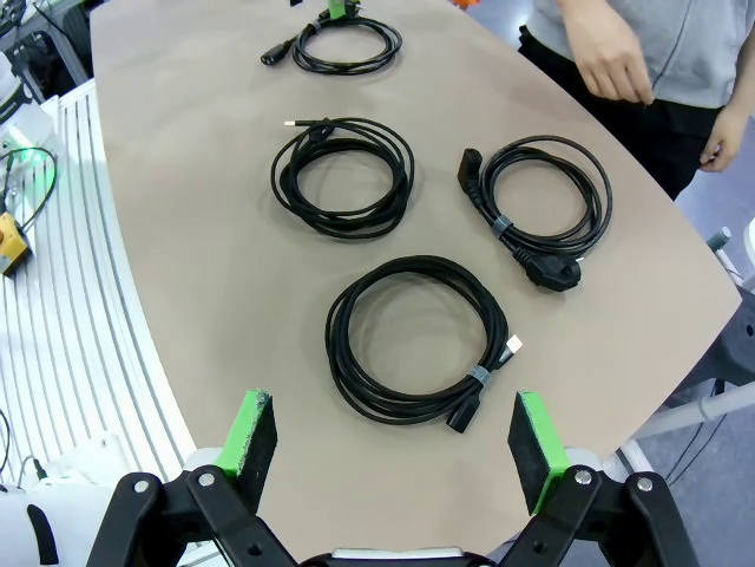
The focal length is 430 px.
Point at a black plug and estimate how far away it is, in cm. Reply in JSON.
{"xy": [557, 272], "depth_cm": 37.1}
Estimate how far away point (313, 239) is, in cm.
41.1
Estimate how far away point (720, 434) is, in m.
1.152
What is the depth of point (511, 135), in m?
0.477
